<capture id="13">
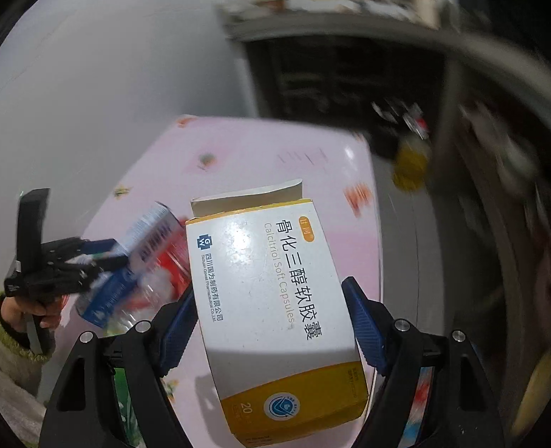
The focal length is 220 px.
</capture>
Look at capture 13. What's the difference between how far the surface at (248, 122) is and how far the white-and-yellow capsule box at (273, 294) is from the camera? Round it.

0.40 m

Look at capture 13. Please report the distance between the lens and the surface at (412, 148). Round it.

0.77 m

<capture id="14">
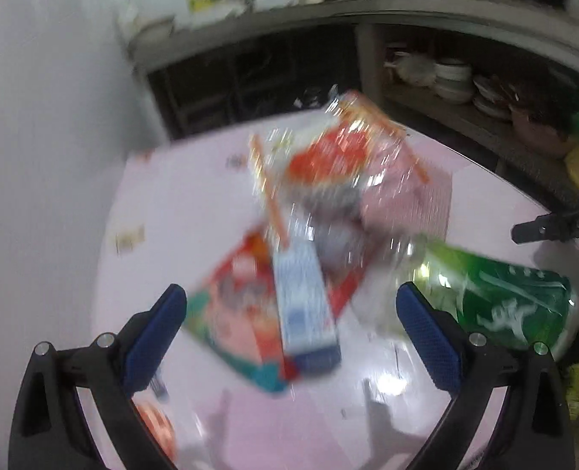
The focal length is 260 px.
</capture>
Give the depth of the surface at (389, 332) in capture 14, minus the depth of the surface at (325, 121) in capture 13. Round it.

-1.17 m

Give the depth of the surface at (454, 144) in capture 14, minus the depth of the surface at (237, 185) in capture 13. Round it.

0.70 m

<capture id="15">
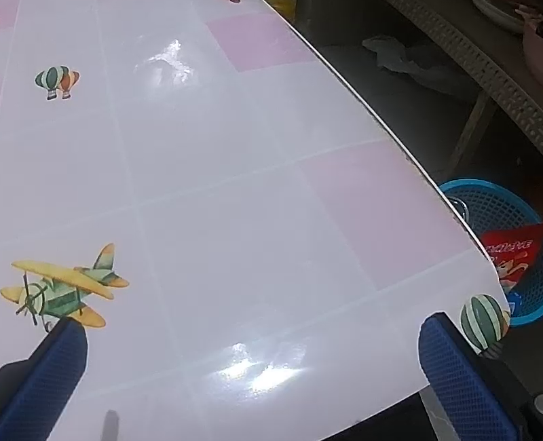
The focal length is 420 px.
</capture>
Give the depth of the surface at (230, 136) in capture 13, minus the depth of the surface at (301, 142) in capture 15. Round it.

0.20 m

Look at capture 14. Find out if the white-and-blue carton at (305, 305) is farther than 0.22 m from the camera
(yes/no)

no

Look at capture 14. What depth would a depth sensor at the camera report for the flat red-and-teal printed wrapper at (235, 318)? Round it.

0.22 m

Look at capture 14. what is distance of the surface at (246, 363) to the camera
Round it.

0.20 m

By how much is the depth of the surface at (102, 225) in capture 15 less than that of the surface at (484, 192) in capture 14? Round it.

0.06 m

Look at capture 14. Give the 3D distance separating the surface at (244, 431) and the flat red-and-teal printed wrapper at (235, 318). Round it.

0.10 m

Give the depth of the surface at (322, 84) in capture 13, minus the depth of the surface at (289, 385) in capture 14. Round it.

1.02 m

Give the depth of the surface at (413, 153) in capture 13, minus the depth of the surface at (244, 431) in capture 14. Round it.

0.62 m

